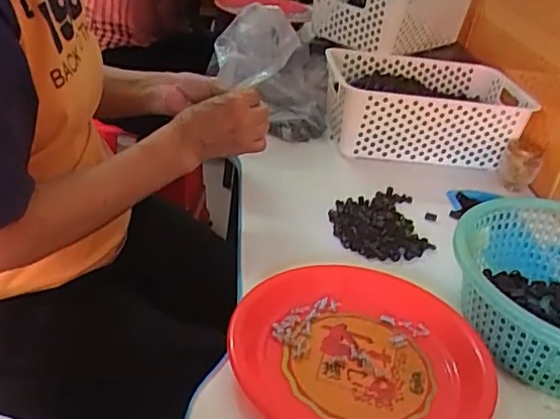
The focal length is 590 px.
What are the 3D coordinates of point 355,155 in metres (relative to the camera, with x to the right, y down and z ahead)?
(0.110, -0.078, 0.863)

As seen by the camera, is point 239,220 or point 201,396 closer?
point 201,396

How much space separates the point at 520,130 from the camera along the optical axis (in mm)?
857

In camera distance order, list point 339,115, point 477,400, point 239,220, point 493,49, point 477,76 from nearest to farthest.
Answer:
point 477,400 < point 239,220 < point 339,115 < point 477,76 < point 493,49

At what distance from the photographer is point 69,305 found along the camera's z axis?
0.624m

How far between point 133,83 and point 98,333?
318 mm

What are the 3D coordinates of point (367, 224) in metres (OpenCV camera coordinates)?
(0.104, 0.017, 0.707)

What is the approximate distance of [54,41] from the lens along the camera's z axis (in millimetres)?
579

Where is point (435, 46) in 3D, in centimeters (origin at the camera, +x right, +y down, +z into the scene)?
(27.2, -28.5, 104.0)

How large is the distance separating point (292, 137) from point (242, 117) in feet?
0.807

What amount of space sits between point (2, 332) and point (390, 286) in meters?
0.400

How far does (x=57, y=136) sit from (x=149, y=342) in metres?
0.233

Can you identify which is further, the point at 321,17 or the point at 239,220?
the point at 321,17

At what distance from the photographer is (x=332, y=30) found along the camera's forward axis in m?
1.006

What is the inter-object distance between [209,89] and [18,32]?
251 millimetres

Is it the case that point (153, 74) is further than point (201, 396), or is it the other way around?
point (153, 74)

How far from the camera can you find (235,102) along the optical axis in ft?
2.077

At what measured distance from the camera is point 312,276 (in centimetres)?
60.2

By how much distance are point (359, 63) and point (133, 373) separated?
590 mm

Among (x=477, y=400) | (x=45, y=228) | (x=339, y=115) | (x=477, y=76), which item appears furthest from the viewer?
(x=477, y=76)

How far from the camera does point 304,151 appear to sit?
0.887m

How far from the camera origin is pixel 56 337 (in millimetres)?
615

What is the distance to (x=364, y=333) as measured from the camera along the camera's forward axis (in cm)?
56.1
